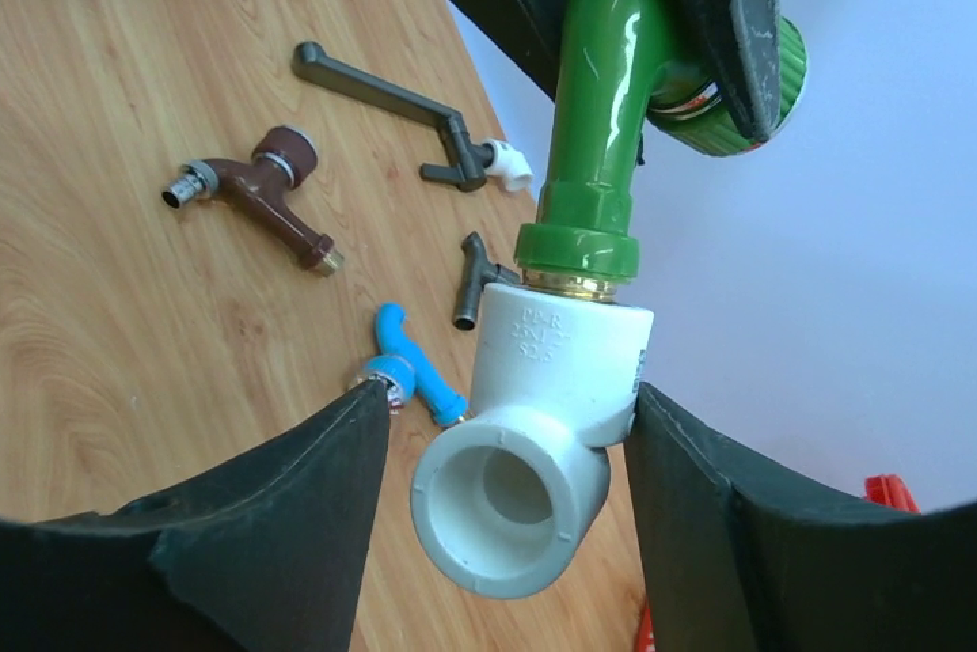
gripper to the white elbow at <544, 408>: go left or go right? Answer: right
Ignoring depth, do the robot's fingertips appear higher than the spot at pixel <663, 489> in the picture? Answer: yes
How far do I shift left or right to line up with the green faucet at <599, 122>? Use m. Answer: right by 0.025 m
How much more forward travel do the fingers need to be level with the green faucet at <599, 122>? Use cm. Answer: 2.2 cm
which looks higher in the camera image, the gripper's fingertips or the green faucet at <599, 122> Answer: the green faucet at <599, 122>
